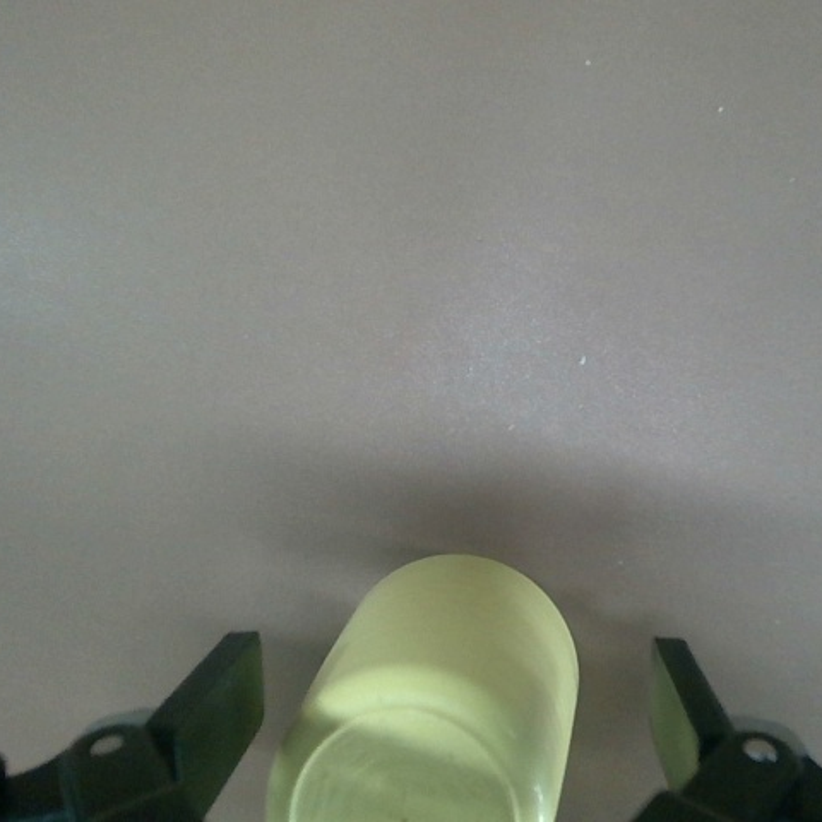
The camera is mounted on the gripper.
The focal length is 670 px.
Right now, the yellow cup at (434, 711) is 4 cm from the gripper tips.
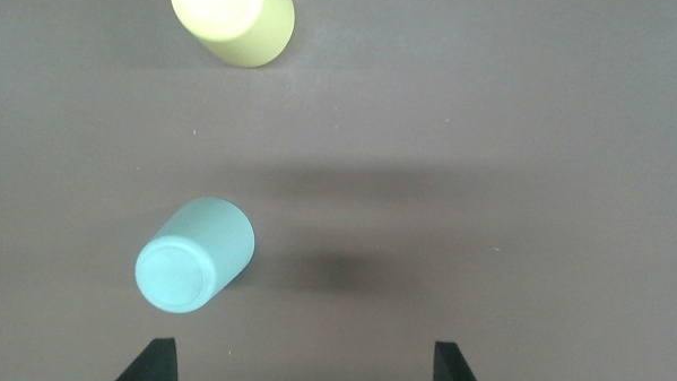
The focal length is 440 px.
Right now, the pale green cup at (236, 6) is 20 cm from the gripper tips.
